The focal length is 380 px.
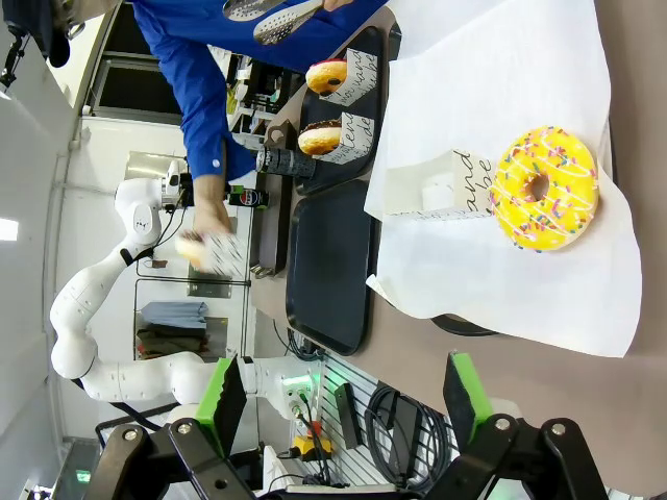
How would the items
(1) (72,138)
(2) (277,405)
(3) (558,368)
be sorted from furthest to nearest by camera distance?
(1) (72,138) > (2) (277,405) > (3) (558,368)

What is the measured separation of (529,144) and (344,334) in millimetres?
413

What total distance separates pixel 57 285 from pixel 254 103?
2.79 meters

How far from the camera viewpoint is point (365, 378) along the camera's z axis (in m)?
0.79

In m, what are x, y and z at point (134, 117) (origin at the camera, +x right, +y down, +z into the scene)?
(-2.195, -1.546, 3.563)

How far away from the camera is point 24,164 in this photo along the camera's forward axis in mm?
2358

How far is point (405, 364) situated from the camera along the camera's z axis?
43.6 cm

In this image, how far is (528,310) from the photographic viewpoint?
0.27m

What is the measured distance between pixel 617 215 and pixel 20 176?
3590 millimetres

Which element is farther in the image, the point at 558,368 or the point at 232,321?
the point at 232,321

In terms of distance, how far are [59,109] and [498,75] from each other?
13.098 ft

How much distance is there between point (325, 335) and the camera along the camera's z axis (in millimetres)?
644

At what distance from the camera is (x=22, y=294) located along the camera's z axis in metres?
2.53

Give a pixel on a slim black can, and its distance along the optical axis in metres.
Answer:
(276, 158), 0.687 metres

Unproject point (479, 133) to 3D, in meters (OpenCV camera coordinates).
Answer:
(0.139, -0.118, 0.330)

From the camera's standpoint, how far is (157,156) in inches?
144.52

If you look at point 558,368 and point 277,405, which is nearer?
point 558,368

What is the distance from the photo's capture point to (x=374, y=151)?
21.10 inches
